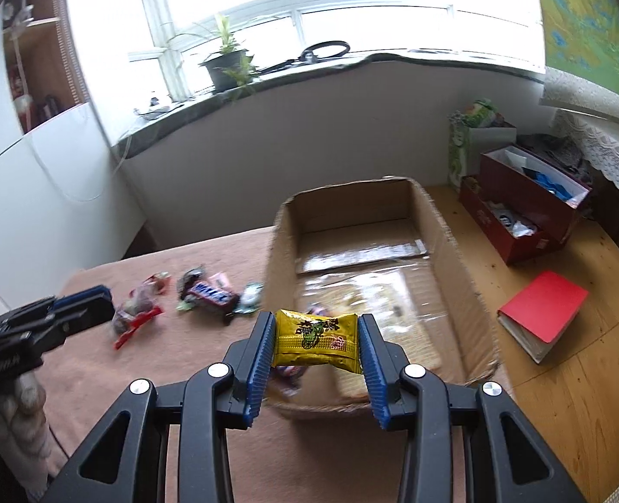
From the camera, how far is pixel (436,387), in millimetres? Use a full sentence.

Relative to the camera, pixel (436,387) sits at a depth of 66 mm.

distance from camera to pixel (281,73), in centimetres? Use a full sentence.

The distance between the lens and pixel (281,73) is 64.9 cm.

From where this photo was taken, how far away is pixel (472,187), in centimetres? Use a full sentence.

The estimated depth of pixel (472,187) from the camera is 66.3 cm.

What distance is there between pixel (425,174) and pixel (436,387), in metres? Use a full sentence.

The distance from pixel (425,174) to pixel (436,387) is 0.878 m.

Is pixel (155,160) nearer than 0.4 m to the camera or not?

no

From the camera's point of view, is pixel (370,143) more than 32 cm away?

yes

